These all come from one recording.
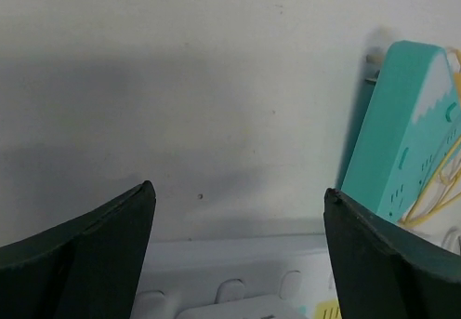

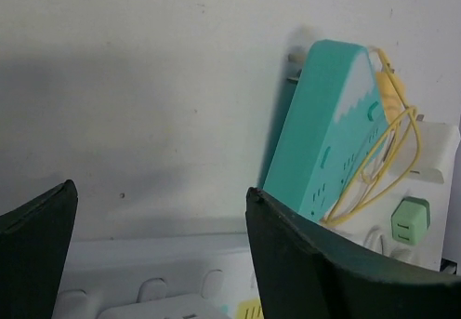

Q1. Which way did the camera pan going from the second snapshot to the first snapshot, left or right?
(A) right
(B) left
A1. (B) left

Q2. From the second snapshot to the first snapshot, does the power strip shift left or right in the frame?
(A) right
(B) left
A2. (A) right

